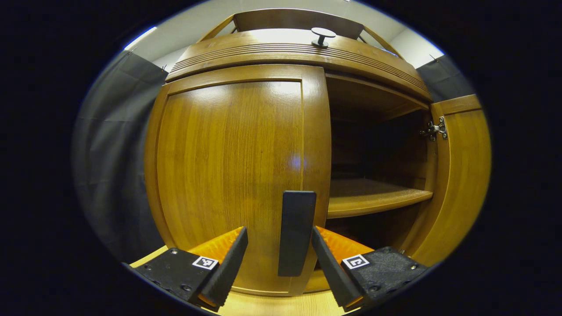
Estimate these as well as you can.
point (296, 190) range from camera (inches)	5.9
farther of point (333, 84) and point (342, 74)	point (333, 84)
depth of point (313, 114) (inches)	5.9
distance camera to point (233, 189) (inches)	5.9
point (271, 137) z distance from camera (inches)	5.9
